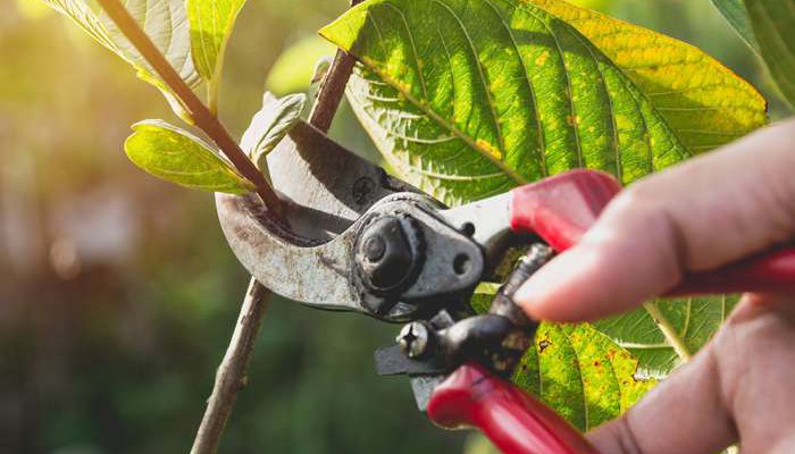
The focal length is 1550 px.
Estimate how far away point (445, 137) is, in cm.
47.1
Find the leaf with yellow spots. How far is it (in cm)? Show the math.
Pixel: (582, 373)
Opposite edges: (527, 352), (639, 397)
Size in pixels = sqrt((639 - 527)**2 + (397 - 352)**2) = 121 px
True size ~ 3.7 cm
Distance = focal length * true size / size in pixels = 1550 * 3.7 / 121 = 47.4 cm
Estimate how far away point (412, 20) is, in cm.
44.7
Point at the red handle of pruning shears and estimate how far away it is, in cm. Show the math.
Pixel: (502, 413)
Opposite edges: (436, 388), (595, 452)
Size in pixels = sqrt((595 - 436)**2 + (452 - 388)**2) = 171 px
True size ~ 4.3 cm
Distance = focal length * true size / size in pixels = 1550 * 4.3 / 171 = 39.0 cm
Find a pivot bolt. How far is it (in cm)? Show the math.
Pixel: (386, 253)
Opposite edges: (385, 289), (386, 216)
Size in pixels = sqrt((386 - 385)**2 + (289 - 216)**2) = 73 px
True size ~ 2.0 cm
Distance = focal length * true size / size in pixels = 1550 * 2.0 / 73 = 42.5 cm
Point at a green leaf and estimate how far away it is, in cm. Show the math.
Pixel: (678, 319)
Opposite edges: (619, 345), (736, 302)
Size in pixels = sqrt((736 - 619)**2 + (345 - 302)**2) = 125 px
True size ~ 3.9 cm
Distance = focal length * true size / size in pixels = 1550 * 3.9 / 125 = 48.4 cm
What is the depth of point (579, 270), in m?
0.34
